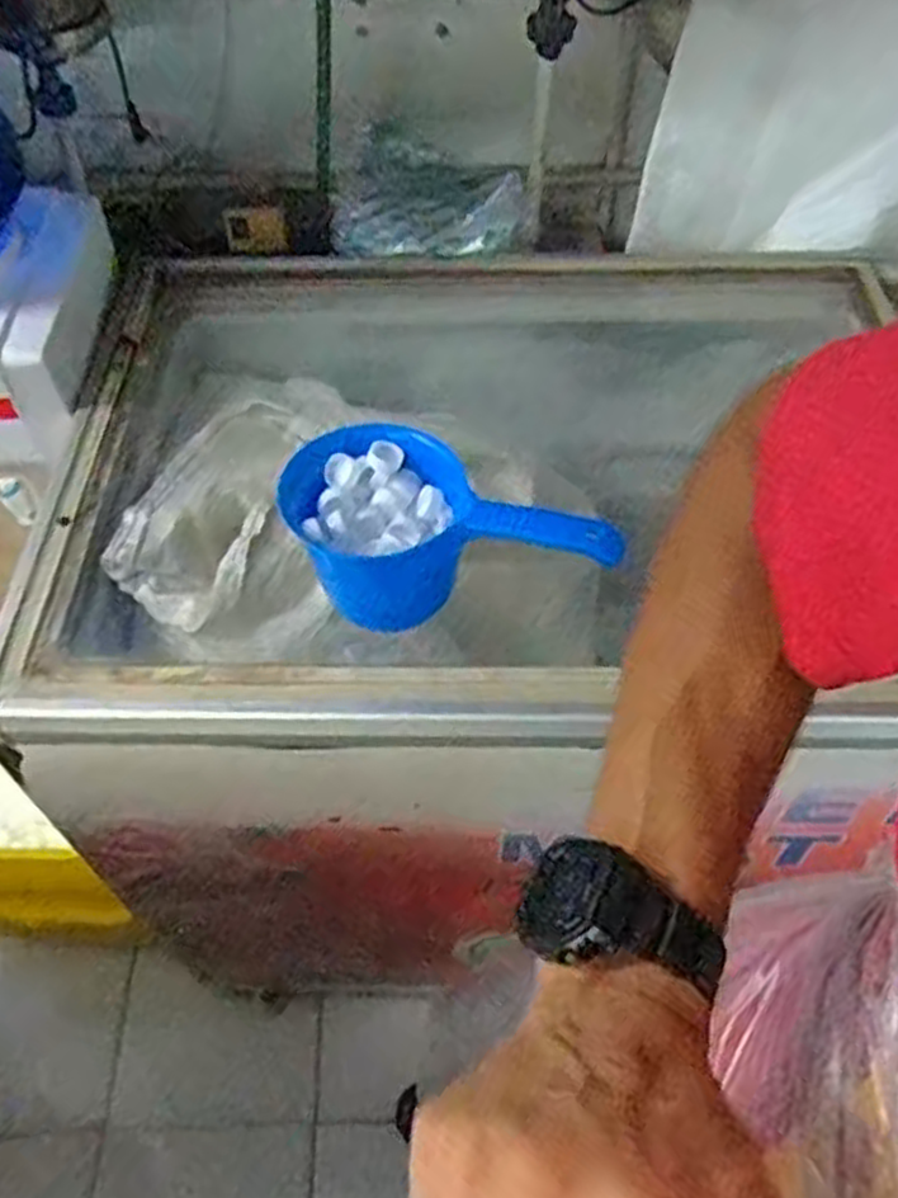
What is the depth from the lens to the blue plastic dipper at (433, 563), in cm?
74.8
